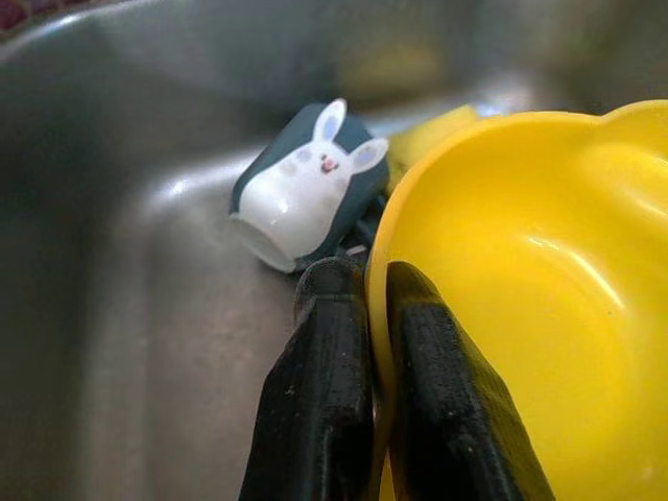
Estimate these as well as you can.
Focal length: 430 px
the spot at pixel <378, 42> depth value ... 28.5 centimetres
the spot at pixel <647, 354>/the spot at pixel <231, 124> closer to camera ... The spot at pixel <647, 354>
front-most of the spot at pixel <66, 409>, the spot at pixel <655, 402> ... The spot at pixel <655, 402>
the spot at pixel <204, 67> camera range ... 27.2 centimetres
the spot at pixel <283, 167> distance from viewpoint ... 25.7 centimetres
